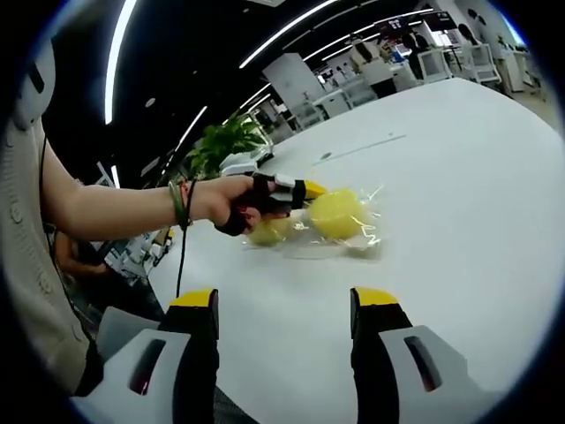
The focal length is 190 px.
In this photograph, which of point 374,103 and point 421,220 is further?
point 374,103

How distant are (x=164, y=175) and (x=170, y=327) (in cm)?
648.5

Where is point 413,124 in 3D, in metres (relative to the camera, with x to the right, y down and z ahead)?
(0.344, -0.223, 0.369)

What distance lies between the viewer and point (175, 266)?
623mm

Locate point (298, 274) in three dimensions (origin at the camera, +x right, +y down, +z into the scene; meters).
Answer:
(0.022, 0.093, 0.255)

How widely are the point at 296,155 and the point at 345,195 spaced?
53.6 centimetres

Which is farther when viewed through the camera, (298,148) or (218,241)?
(298,148)

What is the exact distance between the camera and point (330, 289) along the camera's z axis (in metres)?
0.204

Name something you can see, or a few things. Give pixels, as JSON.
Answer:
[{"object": "white table", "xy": [459, 177]}]

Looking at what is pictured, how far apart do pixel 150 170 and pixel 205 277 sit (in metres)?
6.319

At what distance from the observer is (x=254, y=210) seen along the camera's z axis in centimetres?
29.0

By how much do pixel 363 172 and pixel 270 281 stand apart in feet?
0.899

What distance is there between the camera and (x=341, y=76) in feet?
14.138

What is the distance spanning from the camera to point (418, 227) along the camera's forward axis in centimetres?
18.4

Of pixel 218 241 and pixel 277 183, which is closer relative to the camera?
pixel 277 183

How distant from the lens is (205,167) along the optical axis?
0.814 m

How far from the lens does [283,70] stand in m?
4.425

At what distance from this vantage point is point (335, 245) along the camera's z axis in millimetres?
257
